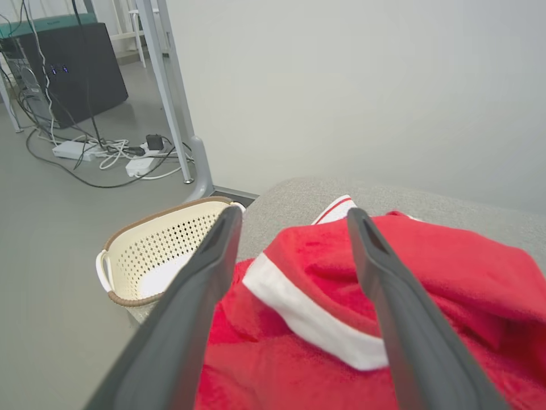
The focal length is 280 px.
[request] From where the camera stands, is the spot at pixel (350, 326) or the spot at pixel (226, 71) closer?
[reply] It looks like the spot at pixel (350, 326) is nearer.
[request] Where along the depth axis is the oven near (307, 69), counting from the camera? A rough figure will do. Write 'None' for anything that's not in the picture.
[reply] None
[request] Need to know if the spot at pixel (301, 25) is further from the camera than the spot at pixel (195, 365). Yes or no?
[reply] Yes.
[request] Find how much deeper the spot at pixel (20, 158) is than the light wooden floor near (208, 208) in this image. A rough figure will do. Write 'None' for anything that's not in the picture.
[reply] None
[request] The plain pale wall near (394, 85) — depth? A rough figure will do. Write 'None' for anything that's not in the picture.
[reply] It's about 0.54 metres away.
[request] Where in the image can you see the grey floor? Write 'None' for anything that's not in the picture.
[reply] (8, 256)
